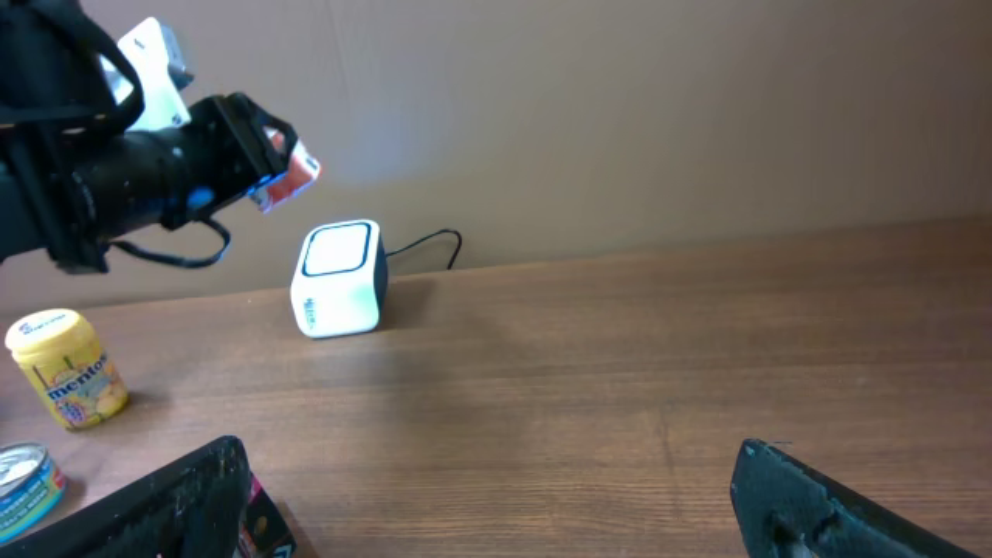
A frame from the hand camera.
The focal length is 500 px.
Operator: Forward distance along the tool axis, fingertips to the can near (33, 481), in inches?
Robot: 7.4 in
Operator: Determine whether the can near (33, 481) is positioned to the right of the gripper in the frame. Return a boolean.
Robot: false
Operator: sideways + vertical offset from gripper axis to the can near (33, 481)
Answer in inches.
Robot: 12.8 in left, 8.2 in down
